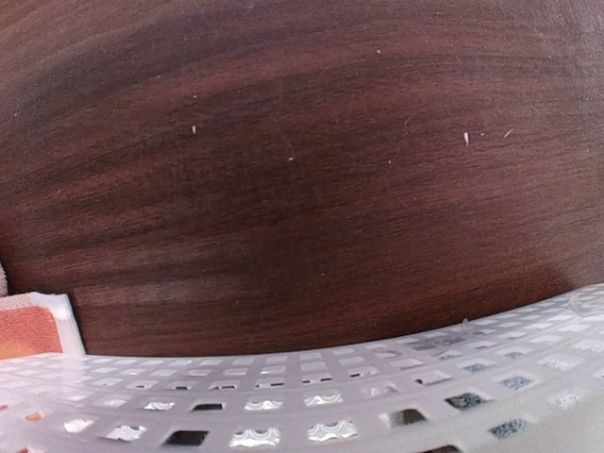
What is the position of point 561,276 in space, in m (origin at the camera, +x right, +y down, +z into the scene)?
(0.128, 0.026, 0.125)

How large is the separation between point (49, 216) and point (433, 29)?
0.611 ft

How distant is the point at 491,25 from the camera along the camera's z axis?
11.7cm

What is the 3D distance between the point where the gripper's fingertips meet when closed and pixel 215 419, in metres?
0.05

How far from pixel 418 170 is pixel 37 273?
17.1 cm

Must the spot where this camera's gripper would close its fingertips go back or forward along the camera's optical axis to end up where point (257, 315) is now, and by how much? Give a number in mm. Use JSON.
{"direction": "forward", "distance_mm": 24}

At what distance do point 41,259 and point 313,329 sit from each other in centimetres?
12.4

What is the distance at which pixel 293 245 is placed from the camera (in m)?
0.12

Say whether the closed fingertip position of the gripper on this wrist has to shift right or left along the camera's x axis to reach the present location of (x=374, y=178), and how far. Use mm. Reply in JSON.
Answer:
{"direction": "right", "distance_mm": 23}

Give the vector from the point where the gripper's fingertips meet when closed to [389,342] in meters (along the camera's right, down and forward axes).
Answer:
(0.029, -0.010, 0.020)

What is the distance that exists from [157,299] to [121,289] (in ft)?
0.05

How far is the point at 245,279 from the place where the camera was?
4.52 inches

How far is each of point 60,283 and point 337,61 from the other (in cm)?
14.8

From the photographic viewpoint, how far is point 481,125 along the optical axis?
0.12 meters

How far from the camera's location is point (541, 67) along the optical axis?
119 mm

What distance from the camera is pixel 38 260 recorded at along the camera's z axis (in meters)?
0.11

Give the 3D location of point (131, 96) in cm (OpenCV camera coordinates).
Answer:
(-7.0, -5.1, 10.8)

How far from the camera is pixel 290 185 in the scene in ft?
0.37

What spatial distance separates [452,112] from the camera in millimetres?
116

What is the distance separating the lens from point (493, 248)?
12.1cm

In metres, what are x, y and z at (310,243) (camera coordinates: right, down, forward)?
(0.001, 0.007, 0.115)

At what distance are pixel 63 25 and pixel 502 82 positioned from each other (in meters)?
0.21
